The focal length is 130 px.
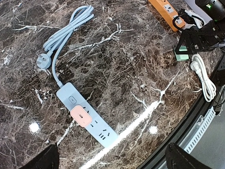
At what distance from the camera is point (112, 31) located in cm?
36.4

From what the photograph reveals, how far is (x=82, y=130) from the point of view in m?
0.311

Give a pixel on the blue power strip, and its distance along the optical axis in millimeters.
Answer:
(99, 128), 293 millimeters

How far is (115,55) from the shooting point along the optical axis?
0.356m

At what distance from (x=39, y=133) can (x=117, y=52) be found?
0.963 feet

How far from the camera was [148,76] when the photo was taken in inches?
14.58

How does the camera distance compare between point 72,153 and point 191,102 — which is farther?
point 191,102

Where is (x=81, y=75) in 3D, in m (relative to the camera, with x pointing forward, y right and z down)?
(0.328, -0.078, -0.022)

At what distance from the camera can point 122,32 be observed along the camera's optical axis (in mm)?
371

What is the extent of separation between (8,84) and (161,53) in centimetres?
44.8

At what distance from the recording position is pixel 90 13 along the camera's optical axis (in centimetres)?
33.8

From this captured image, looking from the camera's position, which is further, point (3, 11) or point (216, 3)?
point (3, 11)

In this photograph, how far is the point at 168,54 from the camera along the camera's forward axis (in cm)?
39.9

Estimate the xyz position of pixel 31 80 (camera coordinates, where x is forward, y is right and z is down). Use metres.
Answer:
(0.297, -0.204, -0.009)

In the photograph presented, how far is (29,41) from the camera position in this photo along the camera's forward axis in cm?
30.7

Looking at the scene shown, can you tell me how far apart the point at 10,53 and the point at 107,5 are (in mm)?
321

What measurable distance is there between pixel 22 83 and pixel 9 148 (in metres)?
0.181
